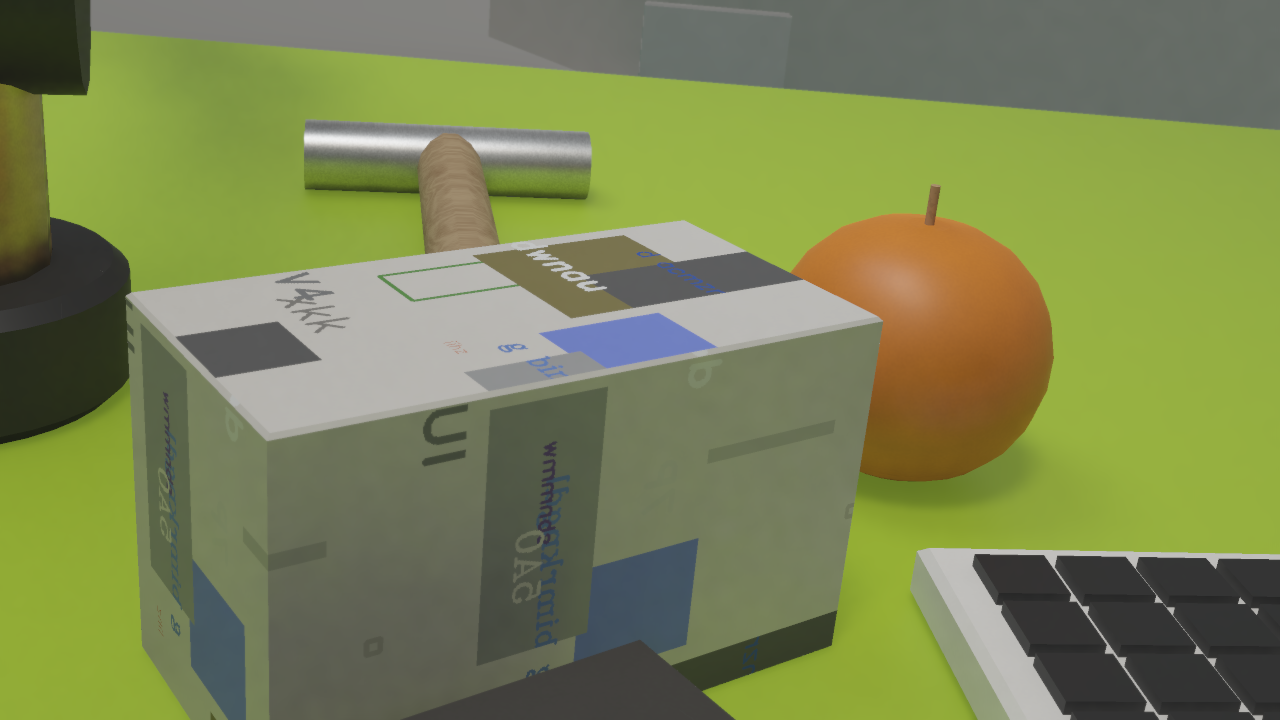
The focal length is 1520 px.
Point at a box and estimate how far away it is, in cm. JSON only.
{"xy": [490, 470], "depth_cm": 25.1}
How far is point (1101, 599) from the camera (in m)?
0.321
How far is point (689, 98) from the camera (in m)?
0.794
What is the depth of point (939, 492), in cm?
39.6
